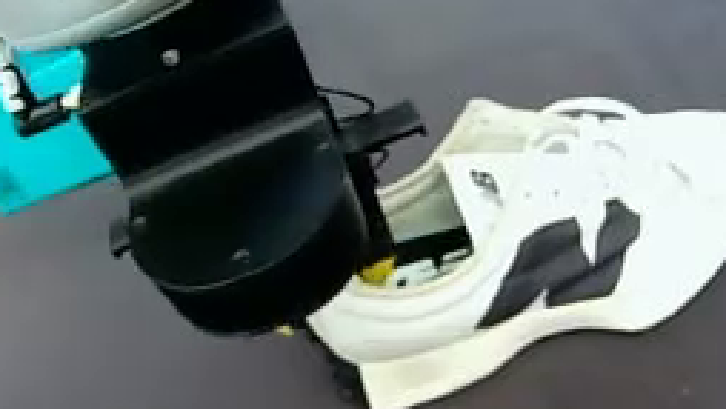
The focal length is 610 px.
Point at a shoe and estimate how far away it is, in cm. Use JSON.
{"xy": [598, 207], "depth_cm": 28.2}
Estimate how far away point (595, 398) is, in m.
0.29
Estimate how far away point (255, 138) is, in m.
0.18
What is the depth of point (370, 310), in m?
0.28
